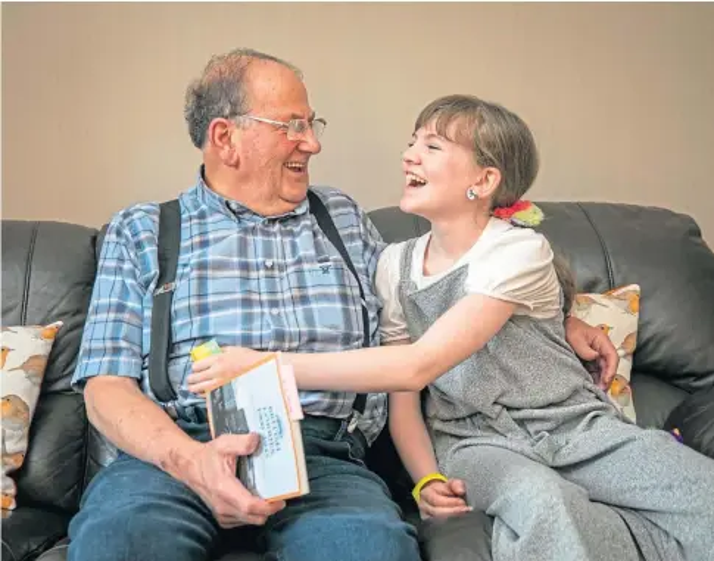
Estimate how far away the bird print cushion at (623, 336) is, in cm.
175.5
